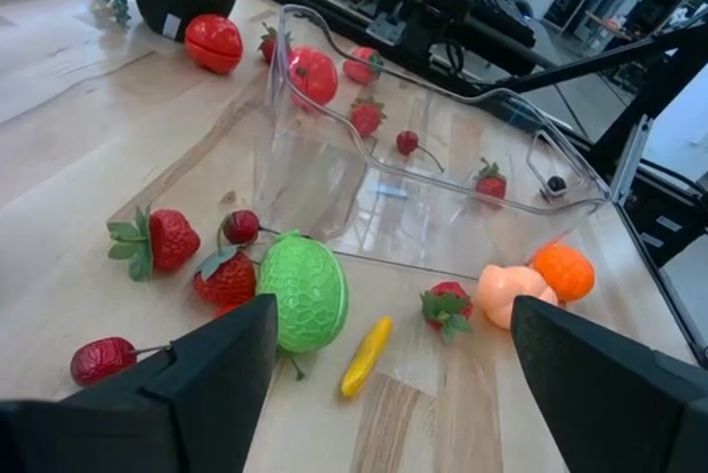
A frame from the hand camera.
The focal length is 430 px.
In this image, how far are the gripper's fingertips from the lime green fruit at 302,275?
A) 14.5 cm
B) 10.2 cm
B)
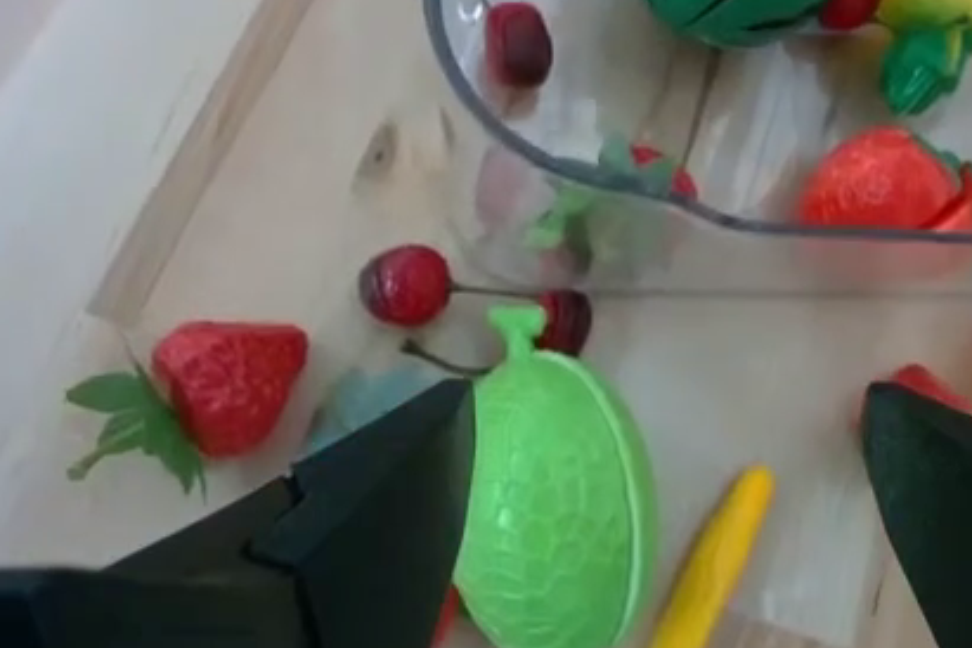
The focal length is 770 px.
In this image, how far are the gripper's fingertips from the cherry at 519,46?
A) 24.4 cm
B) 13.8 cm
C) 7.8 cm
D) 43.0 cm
B)
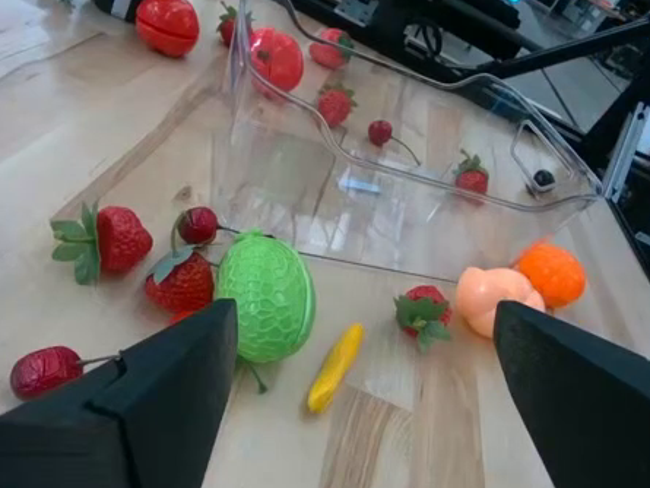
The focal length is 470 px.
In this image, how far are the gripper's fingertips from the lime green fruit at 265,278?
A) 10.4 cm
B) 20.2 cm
A)
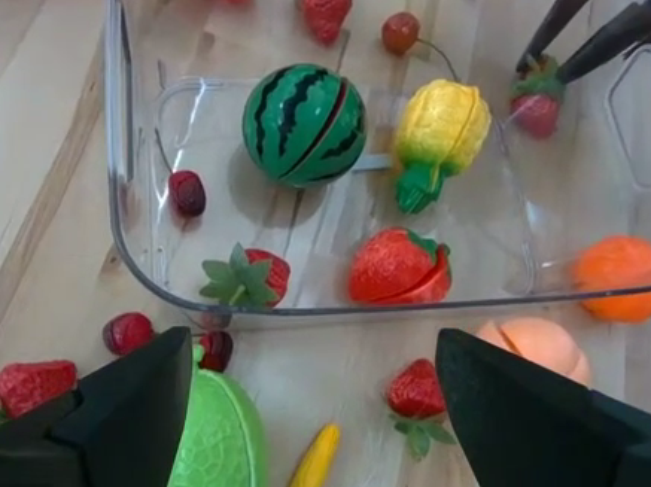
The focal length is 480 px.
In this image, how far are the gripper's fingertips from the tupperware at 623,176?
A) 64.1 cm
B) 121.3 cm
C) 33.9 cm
C)
